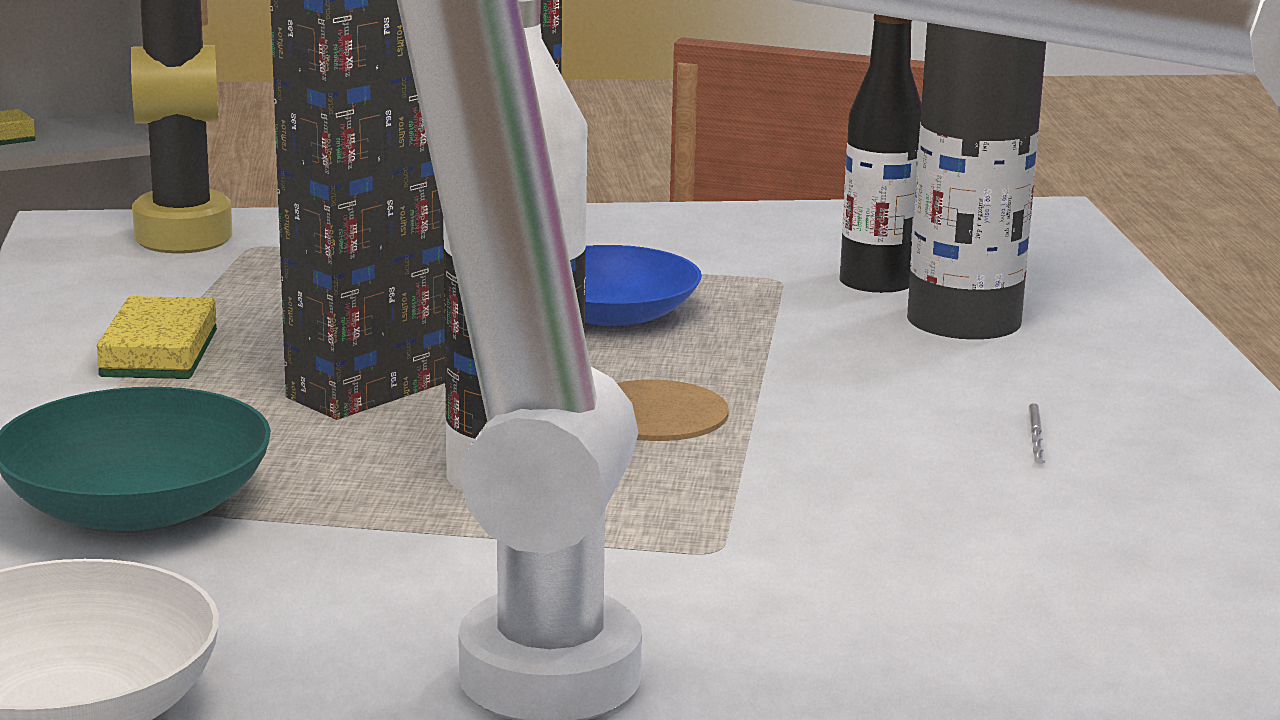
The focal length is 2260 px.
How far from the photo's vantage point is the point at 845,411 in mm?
1566

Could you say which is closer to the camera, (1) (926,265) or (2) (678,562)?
(2) (678,562)

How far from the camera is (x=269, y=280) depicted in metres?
1.79

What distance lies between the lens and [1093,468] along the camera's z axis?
1484 mm

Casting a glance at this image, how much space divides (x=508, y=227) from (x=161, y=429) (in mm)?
454

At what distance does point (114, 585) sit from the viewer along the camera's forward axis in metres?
1.22

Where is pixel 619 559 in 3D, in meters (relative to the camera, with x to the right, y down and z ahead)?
(-0.012, 0.119, 1.344)

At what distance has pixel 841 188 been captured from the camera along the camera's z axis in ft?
9.74

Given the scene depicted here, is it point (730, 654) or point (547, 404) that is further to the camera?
point (730, 654)

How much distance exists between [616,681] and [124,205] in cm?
250.4

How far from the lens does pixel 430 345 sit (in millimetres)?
1576

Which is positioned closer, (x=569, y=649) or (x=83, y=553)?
(x=569, y=649)

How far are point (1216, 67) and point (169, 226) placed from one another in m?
1.04

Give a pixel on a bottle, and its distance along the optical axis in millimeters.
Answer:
(882,166), 1760 millimeters

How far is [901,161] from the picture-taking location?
69.30 inches

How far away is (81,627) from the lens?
3.997ft

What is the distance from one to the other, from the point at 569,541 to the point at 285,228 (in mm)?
473

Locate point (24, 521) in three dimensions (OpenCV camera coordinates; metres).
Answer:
(-0.375, 0.098, 1.375)
